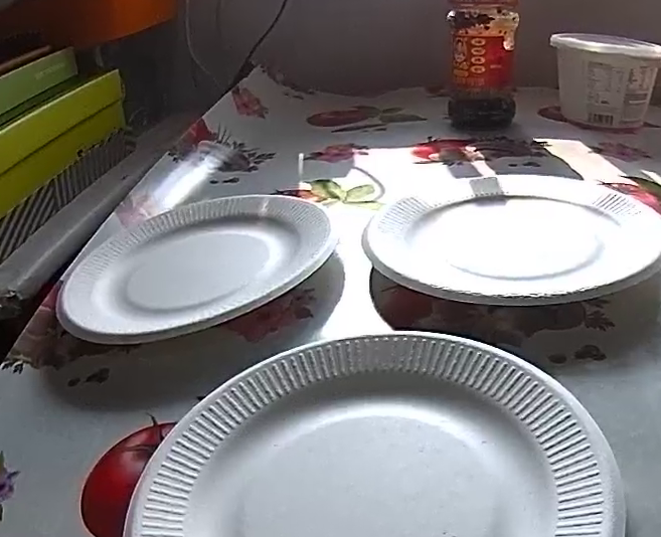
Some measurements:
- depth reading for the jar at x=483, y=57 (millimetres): 544
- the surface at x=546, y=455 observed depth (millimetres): 202
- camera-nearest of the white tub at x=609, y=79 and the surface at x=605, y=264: surface at x=605, y=264
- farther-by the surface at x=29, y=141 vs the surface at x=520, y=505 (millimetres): 342
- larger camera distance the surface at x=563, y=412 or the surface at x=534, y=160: surface at x=534, y=160
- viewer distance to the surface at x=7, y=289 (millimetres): 444
